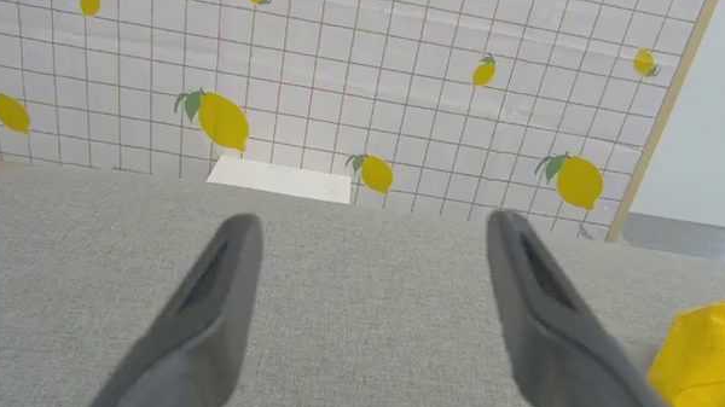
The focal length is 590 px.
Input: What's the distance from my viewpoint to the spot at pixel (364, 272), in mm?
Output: ~377 millimetres
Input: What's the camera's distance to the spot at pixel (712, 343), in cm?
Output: ~29.5 centimetres
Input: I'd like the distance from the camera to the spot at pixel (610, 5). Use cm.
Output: ~86.5 centimetres
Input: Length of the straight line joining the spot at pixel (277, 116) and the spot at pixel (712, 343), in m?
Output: ~0.756 metres
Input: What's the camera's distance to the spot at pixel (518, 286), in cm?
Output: ~10.7 centimetres
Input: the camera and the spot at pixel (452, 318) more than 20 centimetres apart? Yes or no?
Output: yes
